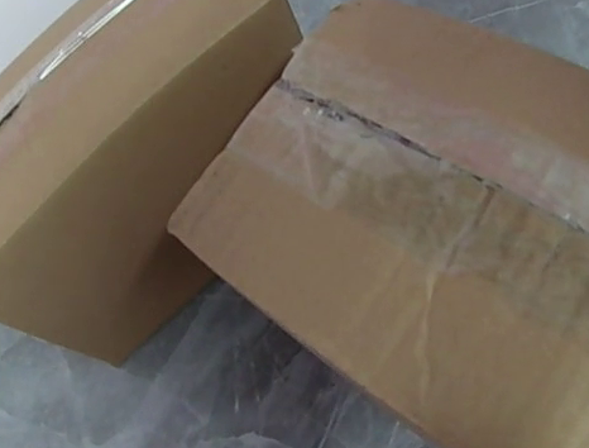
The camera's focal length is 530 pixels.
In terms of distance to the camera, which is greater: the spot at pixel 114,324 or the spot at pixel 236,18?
Farther: the spot at pixel 114,324
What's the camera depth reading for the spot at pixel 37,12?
Estimated at 432 mm.
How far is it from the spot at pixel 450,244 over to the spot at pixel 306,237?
About 45 mm, straight-line.
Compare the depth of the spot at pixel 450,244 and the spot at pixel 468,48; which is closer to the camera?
It's the spot at pixel 450,244.
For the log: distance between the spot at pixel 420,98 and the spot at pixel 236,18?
Roughly 112 mm in a straight line.
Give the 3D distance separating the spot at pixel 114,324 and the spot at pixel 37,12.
Roughly 315 mm.
